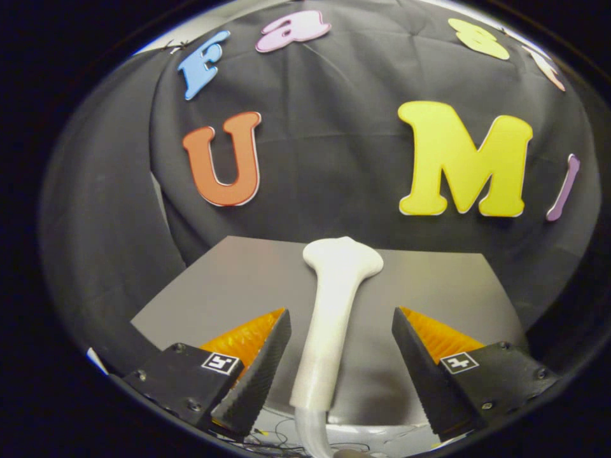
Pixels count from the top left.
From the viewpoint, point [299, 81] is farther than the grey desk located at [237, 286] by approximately 0.130 m.
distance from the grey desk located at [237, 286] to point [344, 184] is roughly 0.355 m
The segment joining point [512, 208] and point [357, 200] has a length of 0.416 m.
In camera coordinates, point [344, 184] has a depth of 0.471 m.
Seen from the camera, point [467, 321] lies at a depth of 0.142 m.
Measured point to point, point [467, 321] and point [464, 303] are 0.032 m apart.
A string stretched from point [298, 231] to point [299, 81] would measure 0.460 m.
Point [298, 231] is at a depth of 0.564 m.
